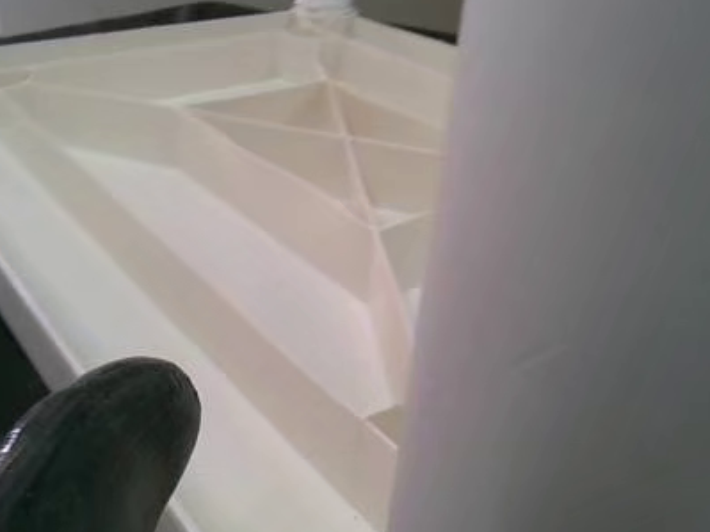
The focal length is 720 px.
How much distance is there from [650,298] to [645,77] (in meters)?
0.013

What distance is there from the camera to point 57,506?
0.062m

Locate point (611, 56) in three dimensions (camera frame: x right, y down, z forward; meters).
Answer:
(0.015, -0.012, 0.042)

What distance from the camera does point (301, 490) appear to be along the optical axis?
0.137 m

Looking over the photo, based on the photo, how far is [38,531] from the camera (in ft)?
0.196

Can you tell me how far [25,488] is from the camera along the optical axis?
61 millimetres

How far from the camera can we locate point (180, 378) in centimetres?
9.7

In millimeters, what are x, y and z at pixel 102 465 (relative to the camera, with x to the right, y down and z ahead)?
(-25, 20, 70)

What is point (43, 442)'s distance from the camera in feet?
0.220

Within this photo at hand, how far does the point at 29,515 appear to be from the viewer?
6.0 cm

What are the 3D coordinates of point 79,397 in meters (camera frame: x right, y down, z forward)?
(-0.030, 0.015, 0.078)

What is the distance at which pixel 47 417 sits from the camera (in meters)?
0.072

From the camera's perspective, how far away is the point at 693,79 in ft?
0.130
